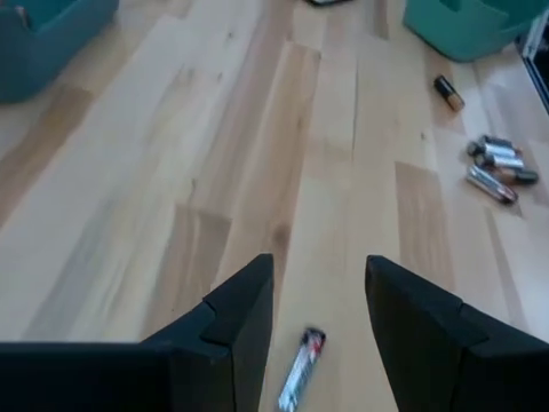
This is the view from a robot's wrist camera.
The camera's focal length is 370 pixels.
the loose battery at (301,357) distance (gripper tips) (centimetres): 13.0
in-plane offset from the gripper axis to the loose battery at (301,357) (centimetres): left by 0.2, down by 10.2
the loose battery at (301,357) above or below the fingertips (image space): below
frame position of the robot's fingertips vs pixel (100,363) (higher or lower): higher
